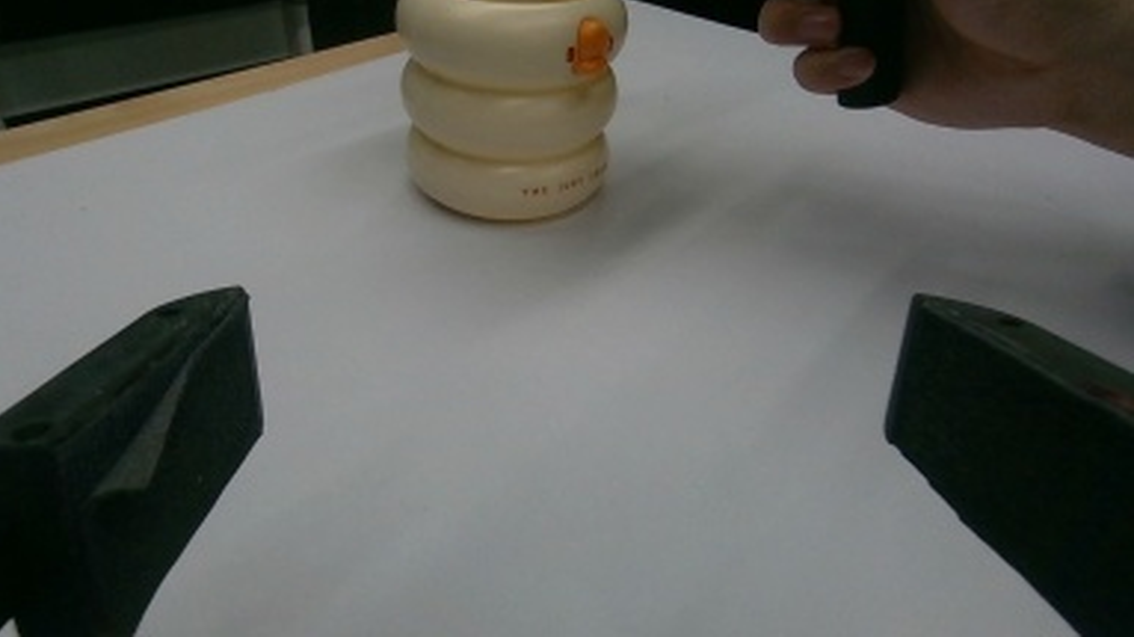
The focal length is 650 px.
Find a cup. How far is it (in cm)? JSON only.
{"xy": [507, 78], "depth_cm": 26.2}
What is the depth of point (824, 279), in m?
0.288
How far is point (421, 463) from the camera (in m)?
0.201
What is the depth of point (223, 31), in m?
1.613
